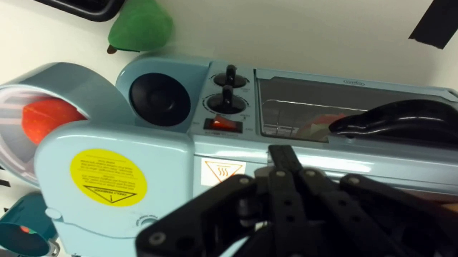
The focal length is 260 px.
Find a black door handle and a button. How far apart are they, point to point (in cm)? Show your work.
Black door handle: at (400, 121), depth ~ 20.3 cm
Button: at (223, 123), depth ~ 21.0 cm
Gap across the image ~ 13.7 cm
Depth gap = 21.0 - 20.3 = 0.7 cm
Distance = sqrt(gap across the image**2 + depth gap**2) = sqrt(13.7**2 + 0.7**2) = 13.7 cm
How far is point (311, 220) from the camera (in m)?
0.107
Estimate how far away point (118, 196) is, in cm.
22.8
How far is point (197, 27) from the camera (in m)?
0.347
